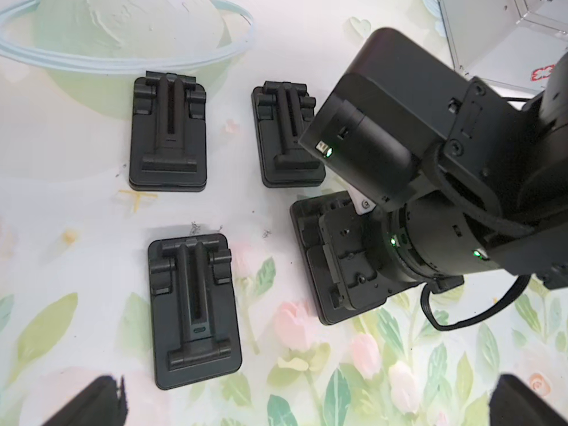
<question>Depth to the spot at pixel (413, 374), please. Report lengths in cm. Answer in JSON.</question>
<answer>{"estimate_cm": 39.2}</answer>
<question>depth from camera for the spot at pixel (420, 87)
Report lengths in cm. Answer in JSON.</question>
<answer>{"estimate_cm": 15.8}</answer>
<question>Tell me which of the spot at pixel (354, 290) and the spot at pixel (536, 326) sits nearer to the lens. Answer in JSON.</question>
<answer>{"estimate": "spot at pixel (354, 290)"}</answer>
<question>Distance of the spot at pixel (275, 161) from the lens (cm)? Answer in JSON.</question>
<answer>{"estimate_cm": 39.9}</answer>
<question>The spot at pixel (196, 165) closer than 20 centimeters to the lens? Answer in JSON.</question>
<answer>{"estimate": false}</answer>
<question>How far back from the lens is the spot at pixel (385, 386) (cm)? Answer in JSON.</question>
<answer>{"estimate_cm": 38.0}</answer>
